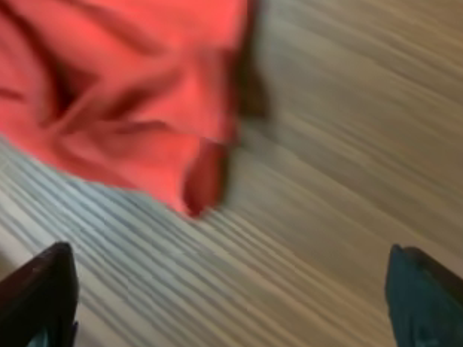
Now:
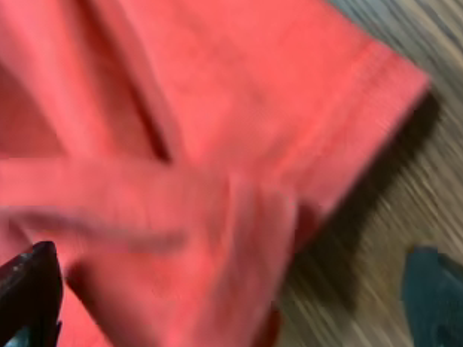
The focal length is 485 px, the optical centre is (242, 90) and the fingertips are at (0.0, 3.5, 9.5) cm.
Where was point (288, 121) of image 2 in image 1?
[206, 28]
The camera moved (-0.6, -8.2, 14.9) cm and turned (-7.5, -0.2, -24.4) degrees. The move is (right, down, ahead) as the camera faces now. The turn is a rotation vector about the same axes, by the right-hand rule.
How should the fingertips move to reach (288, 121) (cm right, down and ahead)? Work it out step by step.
Same point in image 1: (206, 28)
Lens distortion: small
Without the rotation = (206, 28) rotated by (7.5, 0.2, 24.4) degrees = (250, -45)
Shift in y = -45 − 121 = -166 px
Pixels from centre = -45 − 90 = -135 px
Depth = (focal length × move down − pixels from centre × move ahead) ÷ shift = (485 × (-8.2) − (-135) × 14.9) ÷ (-166) = (-3977 − (-2011.5)) ÷ (-166) = -1965.5 ÷ (-166) = 11.8 cm
Right of the camera = (x − centre x) × depth ÷ focal length = (288 − 242) × 11.8 ÷ 485 = 1.1 cm
Down from the camera = (y − centre y) × depth ÷ focal length = (121 − 90) × 11.8 ÷ 485 = 0.8 cm
Offset = (right, down, depth) − fingertips = (1.1, 0.8, 11.8) − (0.0, 3.5, 9.5) = (1.1, -2.7, 2.3) cm
Between the fingers? no
